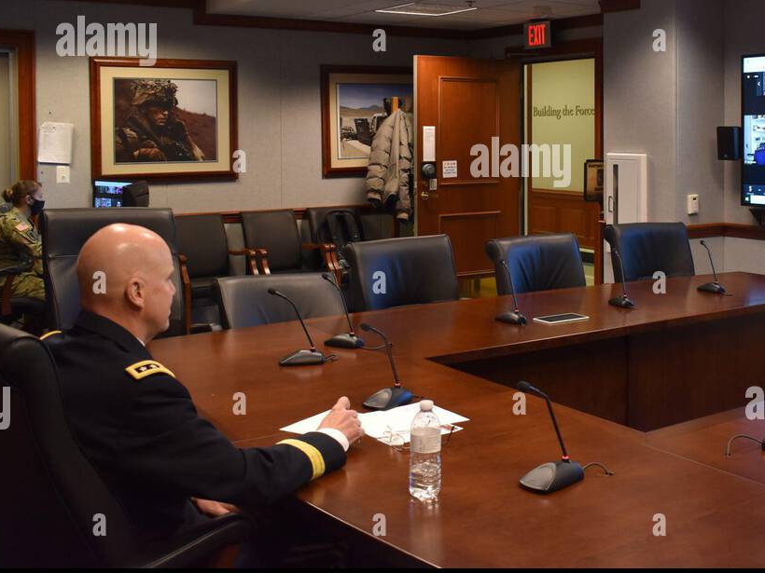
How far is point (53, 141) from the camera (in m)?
6.996
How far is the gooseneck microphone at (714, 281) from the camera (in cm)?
443.9
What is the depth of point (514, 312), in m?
3.701
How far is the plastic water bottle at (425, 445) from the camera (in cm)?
201.2
